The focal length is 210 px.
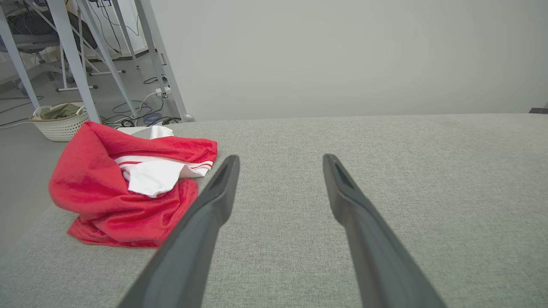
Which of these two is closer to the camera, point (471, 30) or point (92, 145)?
point (92, 145)

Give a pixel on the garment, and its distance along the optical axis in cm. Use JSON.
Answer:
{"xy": [93, 184], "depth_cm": 23.3}

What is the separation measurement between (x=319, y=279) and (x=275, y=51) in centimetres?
57.2

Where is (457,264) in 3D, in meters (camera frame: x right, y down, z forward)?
(0.186, 0.118, 0.200)

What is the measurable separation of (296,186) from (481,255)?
212 millimetres

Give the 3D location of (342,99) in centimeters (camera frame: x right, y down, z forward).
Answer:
(22.0, -15.4, 66.3)

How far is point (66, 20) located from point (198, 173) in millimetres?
974

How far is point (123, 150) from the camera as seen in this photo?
0.927 feet

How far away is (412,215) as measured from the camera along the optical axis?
24.4cm

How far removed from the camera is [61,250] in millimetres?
242

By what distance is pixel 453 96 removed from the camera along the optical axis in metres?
0.615

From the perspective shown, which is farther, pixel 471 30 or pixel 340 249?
pixel 471 30

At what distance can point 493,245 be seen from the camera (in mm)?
210

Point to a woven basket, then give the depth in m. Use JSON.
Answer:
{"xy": [60, 126], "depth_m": 1.057}

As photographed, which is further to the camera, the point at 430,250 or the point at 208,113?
the point at 208,113

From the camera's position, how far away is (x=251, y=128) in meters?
0.436

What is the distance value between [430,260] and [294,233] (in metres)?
0.140

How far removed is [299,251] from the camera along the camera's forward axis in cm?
22.3

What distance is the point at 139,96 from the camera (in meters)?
1.634
